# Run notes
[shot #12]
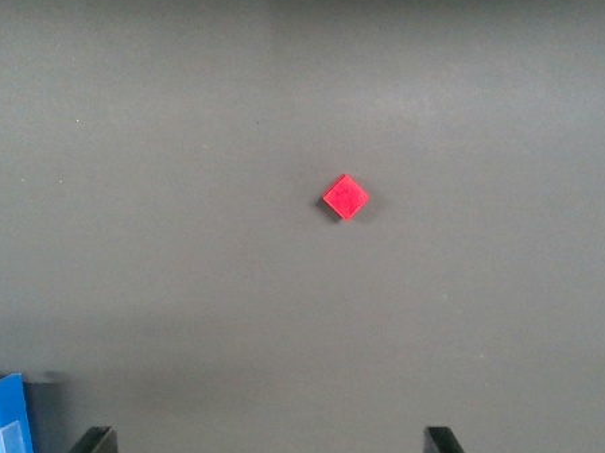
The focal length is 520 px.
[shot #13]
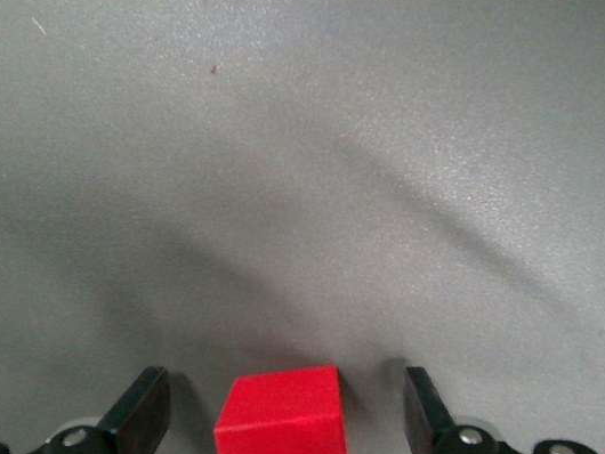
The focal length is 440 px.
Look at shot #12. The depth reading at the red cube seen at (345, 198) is 56.9 centimetres.
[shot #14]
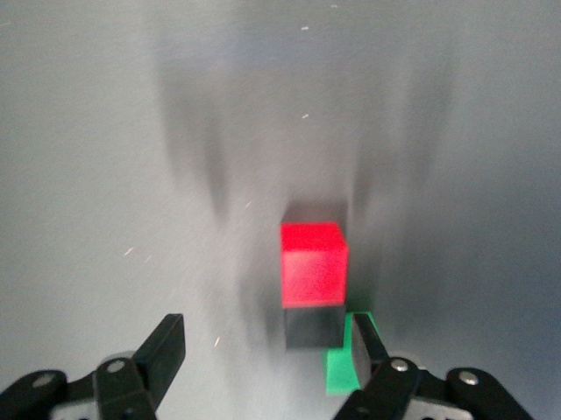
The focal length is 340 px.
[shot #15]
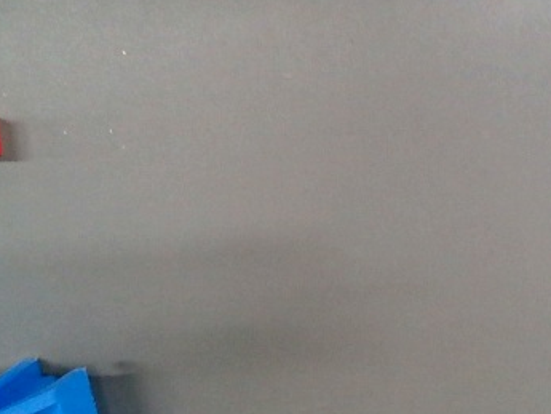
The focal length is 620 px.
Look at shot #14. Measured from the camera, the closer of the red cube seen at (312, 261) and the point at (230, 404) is the red cube seen at (312, 261).
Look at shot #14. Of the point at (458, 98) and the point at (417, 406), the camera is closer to the point at (417, 406).
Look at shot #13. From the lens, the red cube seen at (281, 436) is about 11.7 centimetres away.
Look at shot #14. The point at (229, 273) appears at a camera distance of 22.3 centimetres.
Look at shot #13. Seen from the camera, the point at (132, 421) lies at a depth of 12.3 centimetres.
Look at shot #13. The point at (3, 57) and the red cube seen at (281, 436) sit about 15.1 centimetres from each other.
